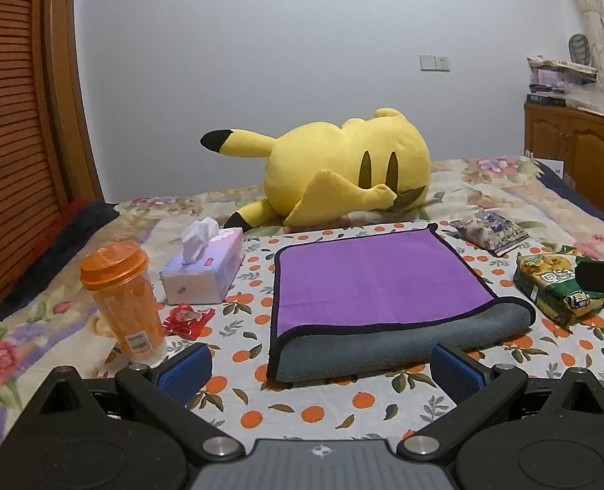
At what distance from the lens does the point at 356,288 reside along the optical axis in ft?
1.517

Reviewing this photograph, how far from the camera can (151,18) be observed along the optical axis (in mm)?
1420

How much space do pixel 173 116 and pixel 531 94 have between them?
203.6 cm

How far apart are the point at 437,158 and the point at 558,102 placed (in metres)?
0.801

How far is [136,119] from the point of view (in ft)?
5.448

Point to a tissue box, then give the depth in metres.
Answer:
[203,270], 0.455 metres

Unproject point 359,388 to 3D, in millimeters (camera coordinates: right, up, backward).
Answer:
(54, -137, -302)

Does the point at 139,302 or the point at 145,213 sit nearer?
the point at 139,302

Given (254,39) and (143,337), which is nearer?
(143,337)

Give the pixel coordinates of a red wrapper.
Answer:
(187, 321)

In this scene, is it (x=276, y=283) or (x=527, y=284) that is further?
(x=276, y=283)

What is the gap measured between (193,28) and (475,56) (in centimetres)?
153.5

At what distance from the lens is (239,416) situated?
285 mm

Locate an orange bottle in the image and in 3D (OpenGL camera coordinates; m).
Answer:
(120, 297), at (-0.192, -0.053, -0.320)

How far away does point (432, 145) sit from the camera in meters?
1.741

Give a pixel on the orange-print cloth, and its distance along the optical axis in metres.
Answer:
[320,407], 0.287 metres

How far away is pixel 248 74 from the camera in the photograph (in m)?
1.594

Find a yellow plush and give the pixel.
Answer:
[343,175]

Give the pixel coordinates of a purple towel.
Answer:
(375, 284)

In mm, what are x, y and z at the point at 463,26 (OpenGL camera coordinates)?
(863, 1239, -1444)

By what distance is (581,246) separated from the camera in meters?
0.519

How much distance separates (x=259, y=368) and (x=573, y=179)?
177.2cm

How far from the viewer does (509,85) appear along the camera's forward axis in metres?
1.563
